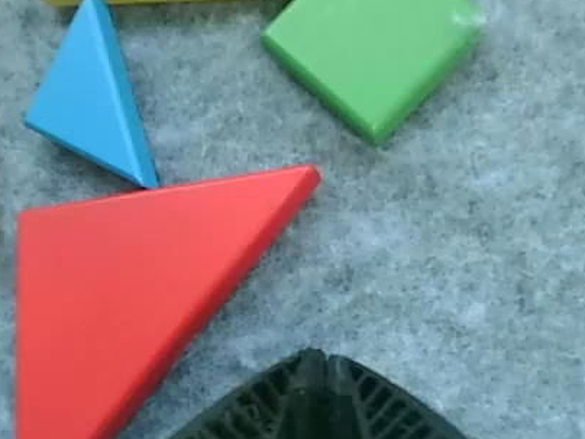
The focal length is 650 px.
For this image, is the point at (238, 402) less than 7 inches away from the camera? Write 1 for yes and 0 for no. 1
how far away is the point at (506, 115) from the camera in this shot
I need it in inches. 5.4
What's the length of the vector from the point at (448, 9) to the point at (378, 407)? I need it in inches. 3.1
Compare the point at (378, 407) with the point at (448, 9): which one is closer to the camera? point at (378, 407)
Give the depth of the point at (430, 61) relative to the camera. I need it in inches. 5.2
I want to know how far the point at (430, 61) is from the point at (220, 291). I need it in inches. 2.5
